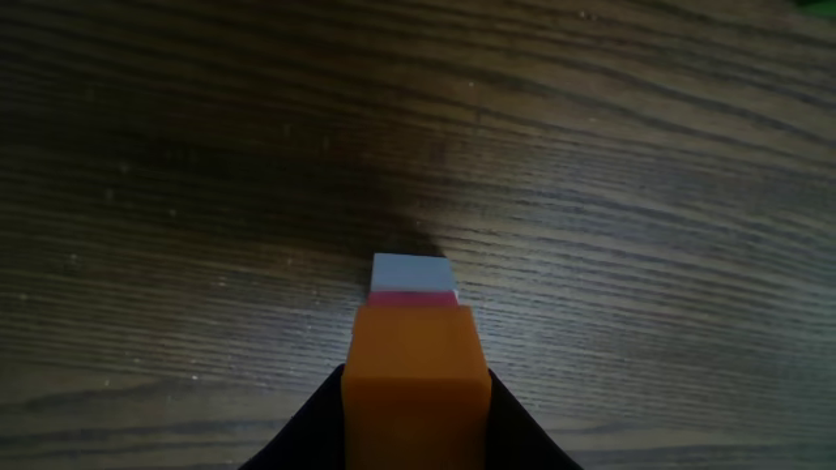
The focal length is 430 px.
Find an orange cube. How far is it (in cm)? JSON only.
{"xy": [417, 359], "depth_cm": 8.3}
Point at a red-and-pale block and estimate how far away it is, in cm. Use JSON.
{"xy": [414, 277], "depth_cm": 13.1}
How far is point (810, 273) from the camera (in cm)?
15.8
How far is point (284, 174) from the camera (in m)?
0.138
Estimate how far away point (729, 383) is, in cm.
17.2
